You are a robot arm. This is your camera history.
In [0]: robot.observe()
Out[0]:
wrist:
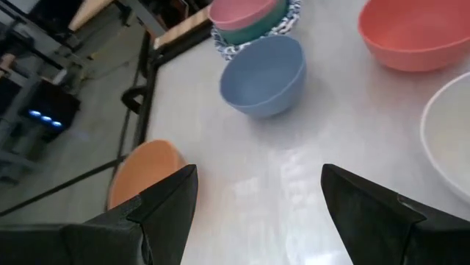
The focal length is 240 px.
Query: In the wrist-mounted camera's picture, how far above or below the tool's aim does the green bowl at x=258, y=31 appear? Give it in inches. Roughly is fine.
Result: up: 3 inches
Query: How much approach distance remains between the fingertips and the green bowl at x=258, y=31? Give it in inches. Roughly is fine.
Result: approx. 14 inches
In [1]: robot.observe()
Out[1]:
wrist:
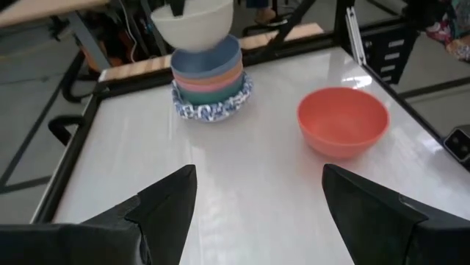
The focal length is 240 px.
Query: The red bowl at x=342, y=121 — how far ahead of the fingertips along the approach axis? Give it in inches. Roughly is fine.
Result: approx. 14 inches
